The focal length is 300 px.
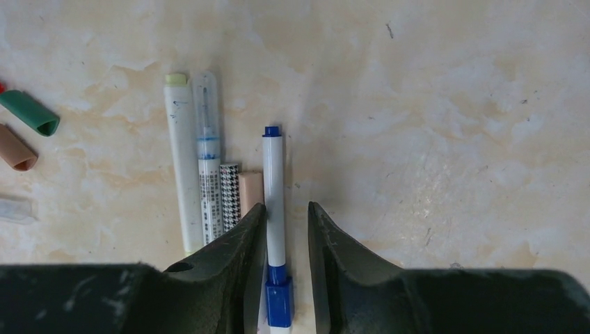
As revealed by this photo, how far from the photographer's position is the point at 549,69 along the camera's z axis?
0.418 ft

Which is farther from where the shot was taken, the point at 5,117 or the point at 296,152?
the point at 5,117

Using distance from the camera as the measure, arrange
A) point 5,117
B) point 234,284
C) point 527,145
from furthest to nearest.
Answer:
point 5,117, point 527,145, point 234,284

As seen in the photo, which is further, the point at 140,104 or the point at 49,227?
the point at 49,227

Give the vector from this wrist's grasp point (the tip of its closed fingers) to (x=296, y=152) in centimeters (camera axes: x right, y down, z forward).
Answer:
(0.5, -2.9, 0.4)

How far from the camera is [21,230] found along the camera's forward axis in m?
0.193

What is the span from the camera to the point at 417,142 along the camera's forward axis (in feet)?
0.465

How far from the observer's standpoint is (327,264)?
0.269 feet

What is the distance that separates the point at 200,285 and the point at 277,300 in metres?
0.122

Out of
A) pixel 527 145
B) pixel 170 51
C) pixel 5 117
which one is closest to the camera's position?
pixel 527 145

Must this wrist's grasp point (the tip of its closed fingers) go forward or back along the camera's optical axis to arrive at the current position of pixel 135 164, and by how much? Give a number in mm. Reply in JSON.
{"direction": "forward", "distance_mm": 21}

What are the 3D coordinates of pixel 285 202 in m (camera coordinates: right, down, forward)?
(-0.005, 0.017, 0.158)

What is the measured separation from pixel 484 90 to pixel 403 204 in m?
0.063

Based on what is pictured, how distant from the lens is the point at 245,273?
0.087 metres

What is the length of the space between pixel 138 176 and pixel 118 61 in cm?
6.4

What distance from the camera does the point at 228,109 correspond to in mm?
155

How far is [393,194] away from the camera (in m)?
0.148

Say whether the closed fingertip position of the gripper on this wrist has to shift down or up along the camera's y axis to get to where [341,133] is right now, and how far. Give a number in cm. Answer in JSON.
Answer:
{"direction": "up", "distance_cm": 3.8}

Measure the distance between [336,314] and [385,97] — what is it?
10.6 centimetres

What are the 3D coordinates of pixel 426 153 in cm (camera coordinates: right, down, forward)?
(6.2, -0.7, 14.2)

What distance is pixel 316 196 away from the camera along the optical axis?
0.155 meters

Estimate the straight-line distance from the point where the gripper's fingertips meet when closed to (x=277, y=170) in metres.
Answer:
0.020

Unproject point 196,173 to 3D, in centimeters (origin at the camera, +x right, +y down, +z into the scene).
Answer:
(-5.1, 0.2, 15.6)

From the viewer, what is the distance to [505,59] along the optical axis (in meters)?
0.130

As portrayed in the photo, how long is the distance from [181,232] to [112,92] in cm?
8.7

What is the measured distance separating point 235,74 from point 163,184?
0.074m

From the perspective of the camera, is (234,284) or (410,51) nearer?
(234,284)
